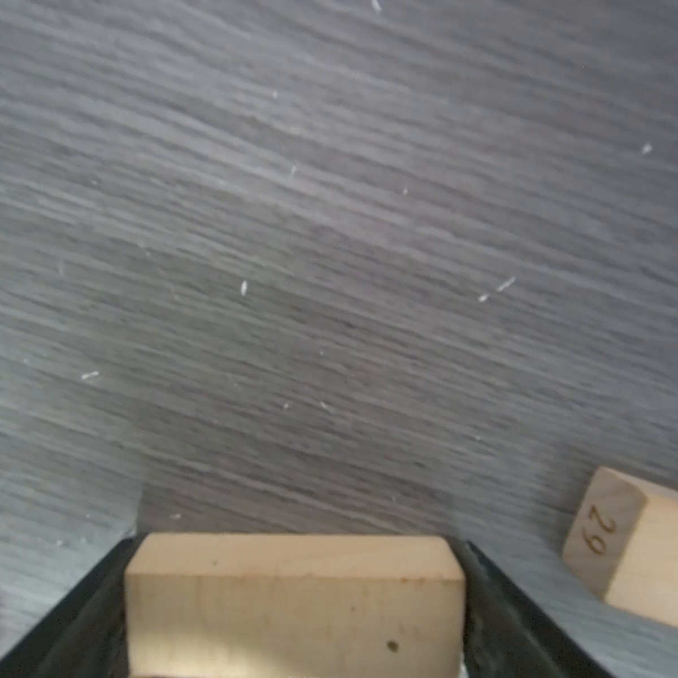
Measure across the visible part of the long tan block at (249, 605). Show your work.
Actual span ≈ 6.9 cm
Edge pixels: (126, 605), (464, 605)
Span in pixels = 464 − 126 = 338 px
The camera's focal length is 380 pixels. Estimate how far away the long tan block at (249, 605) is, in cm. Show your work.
Distance from the camera = focal length × actual span ÷ span in pixels = 380 × 6.9 ÷ 338 = 7.8 cm
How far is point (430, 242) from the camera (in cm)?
8.4
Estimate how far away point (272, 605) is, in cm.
7.7
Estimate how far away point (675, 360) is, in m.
0.085
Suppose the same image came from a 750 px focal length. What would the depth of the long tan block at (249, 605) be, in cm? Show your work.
Distance from the camera = focal length × actual span ÷ span in pixels = 750 × 6.9 ÷ 338 = 15.3 cm
